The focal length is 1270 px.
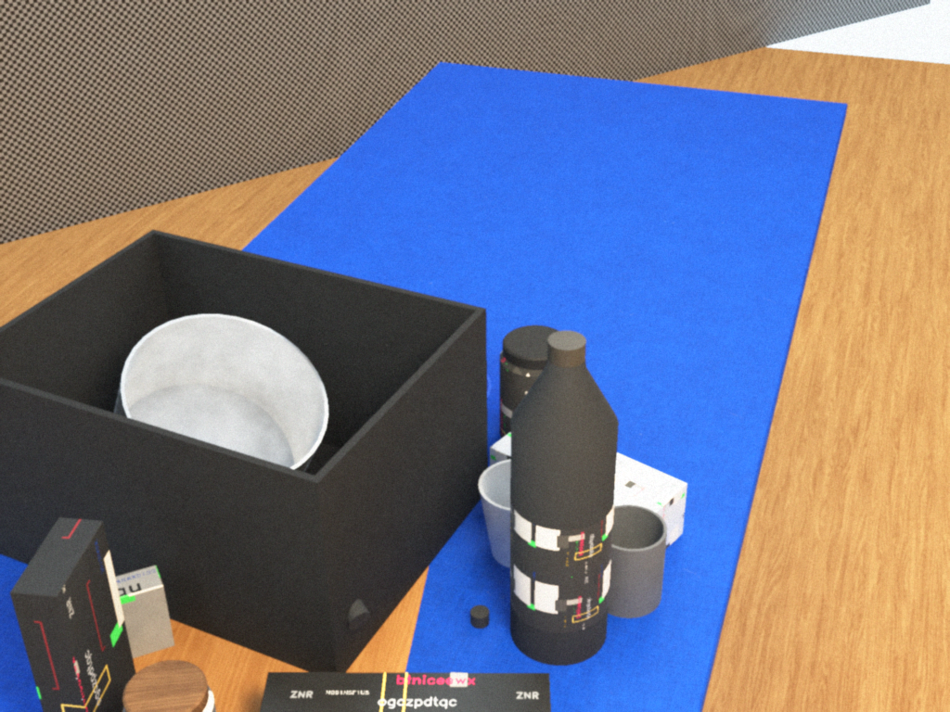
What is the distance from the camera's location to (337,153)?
4.437 meters

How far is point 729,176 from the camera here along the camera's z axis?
1.997 m

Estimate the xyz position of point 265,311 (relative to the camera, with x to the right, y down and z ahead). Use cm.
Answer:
(-22.1, -4.7, 134.3)

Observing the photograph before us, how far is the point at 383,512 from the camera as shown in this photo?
1.112 m

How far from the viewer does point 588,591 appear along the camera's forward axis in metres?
1.083

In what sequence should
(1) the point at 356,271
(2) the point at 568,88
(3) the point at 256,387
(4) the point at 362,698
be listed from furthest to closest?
1. (2) the point at 568,88
2. (1) the point at 356,271
3. (3) the point at 256,387
4. (4) the point at 362,698

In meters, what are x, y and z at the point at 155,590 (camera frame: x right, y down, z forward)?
(-0.279, 0.204, 1.107)

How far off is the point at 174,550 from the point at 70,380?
271 millimetres

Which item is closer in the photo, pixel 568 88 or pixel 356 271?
pixel 356 271

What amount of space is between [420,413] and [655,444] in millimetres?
365

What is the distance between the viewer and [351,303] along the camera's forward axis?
1.282 meters

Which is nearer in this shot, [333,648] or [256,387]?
[333,648]

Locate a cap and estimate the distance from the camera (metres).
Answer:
(480, 616), 1.157 metres

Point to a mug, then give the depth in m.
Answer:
(636, 565), 1.138 m

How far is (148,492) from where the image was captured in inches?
43.15

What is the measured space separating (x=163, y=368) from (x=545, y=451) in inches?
19.20

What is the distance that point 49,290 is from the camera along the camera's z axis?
3.660m

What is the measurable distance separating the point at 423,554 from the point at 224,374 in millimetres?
305

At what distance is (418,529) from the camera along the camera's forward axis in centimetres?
119.2
